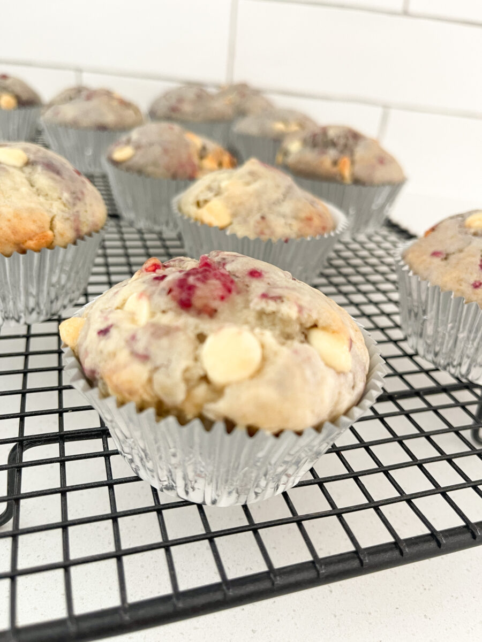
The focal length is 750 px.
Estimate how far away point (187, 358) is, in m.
0.163
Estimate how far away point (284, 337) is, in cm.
17.2
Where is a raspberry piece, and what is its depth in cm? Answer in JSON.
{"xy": [202, 288], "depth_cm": 17.3}
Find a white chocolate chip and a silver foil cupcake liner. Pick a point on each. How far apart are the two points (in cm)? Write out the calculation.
White chocolate chip: pixel (231, 355), depth: about 16.1 cm
Silver foil cupcake liner: pixel (217, 446), depth: about 16.2 cm
Offset across the image: about 2.0 cm
Depth offset = 16.2 - 16.1 = 0.1 cm
Total distance = sqrt(offset across the image^2 + depth offset^2) = sqrt(2.0^2 + 0.1^2) = 2.0 cm
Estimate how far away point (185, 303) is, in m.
0.170
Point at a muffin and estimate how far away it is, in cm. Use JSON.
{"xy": [219, 374], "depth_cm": 16.1}
